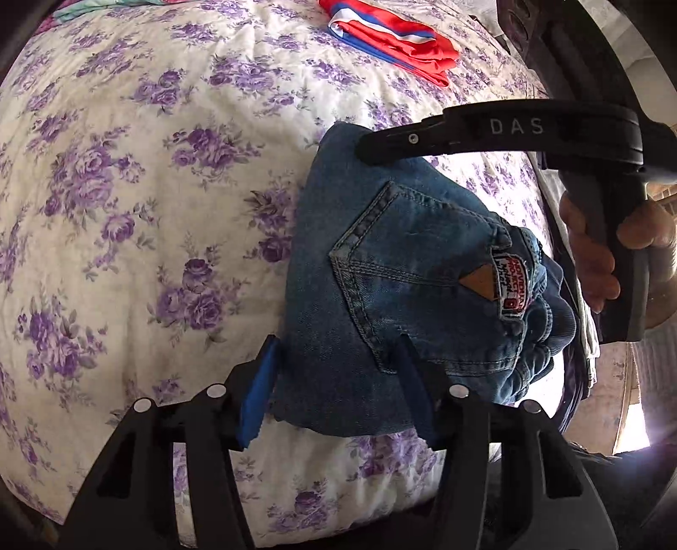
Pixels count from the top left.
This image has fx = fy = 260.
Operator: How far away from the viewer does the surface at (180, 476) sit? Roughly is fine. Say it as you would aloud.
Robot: Nine centimetres
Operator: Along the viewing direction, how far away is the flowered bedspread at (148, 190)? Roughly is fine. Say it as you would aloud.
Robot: Twelve centimetres
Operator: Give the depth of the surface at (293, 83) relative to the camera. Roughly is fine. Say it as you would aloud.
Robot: Eighteen centimetres
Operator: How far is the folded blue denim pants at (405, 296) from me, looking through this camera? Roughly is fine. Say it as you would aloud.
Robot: Thirteen centimetres
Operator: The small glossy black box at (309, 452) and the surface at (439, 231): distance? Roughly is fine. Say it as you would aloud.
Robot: No small glossy black box visible
